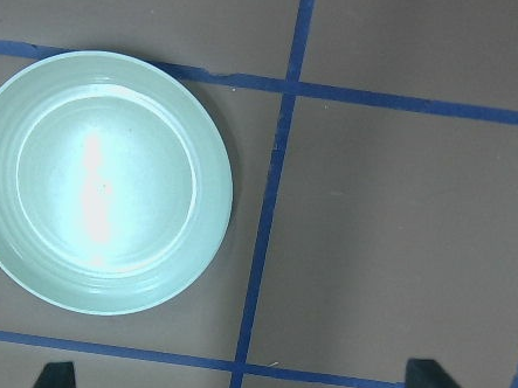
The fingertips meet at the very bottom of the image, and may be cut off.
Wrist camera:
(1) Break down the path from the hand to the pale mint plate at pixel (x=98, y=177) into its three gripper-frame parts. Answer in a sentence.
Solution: Move 3.7 inches to the left, 1.2 inches up and 10.5 inches forward.
